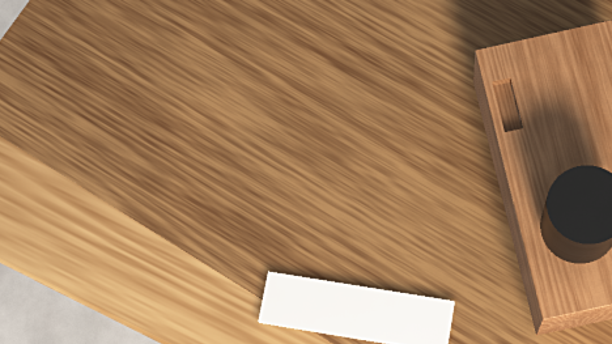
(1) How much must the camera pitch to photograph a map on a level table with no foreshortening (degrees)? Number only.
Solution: 19
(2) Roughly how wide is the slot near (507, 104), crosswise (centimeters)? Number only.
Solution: 1.1
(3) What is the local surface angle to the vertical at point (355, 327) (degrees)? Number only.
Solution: 90
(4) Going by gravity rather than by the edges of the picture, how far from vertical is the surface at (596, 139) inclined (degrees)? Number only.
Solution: 90
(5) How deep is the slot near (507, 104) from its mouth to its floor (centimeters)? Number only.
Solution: 0.8
